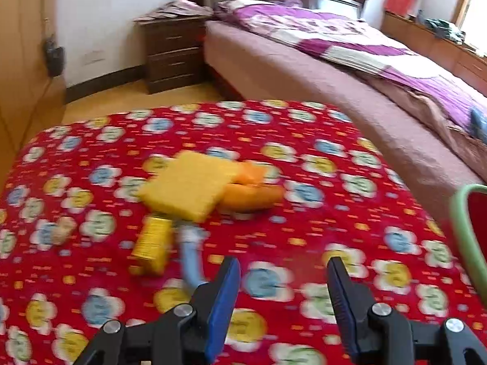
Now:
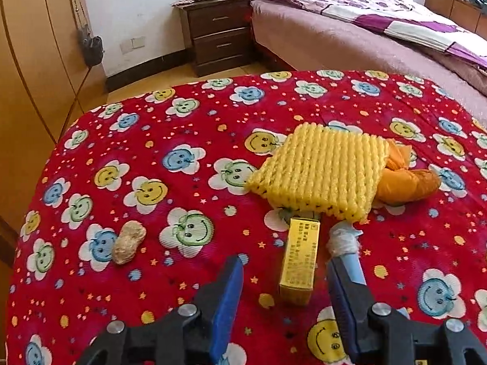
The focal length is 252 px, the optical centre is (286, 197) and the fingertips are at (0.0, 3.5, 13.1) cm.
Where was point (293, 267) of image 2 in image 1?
[143, 246]
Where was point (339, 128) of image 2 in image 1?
[218, 153]
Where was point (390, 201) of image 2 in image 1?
[235, 209]
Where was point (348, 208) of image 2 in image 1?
[188, 212]
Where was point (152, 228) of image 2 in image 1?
[78, 223]
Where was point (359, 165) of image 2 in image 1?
[205, 182]
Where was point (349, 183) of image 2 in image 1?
[194, 195]
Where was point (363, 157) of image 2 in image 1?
[213, 176]
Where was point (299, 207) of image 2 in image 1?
[165, 211]
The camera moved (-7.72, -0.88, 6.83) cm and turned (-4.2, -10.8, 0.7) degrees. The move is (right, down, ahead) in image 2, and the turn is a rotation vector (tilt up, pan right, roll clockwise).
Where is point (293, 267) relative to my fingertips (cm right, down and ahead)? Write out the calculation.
Match in image 1: (143, 246)
Lens distortion: too large to triangulate
Depth by eye: about 11.7 cm
Right of the camera = (x - centre x) * depth / focal length = (293 - 286) * 11.7 / 252 = 0.3 cm
Down from the camera = (y - centre y) * depth / focal length = (267 - 197) * 11.7 / 252 = 3.2 cm
Offset = (right, down, depth) - fingertips = (0.3, 3.2, 11.7) - (0.0, 3.5, 13.1) = (0.3, -0.3, -1.4) cm
Between the fingers? yes
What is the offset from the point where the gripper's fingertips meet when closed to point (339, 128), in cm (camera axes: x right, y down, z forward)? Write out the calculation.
Match in image 1: (218, 153)
Lens distortion: too large to triangulate
Depth by eye: about 22.8 cm
Right of the camera: about 5.0 cm
Down from the camera: about -6.5 cm
Offset = (right, down, depth) - fingertips = (5.0, -6.5, 22.8) - (0.0, 3.5, 13.1) = (5.0, -10.0, 9.7) cm
Between the fingers? no
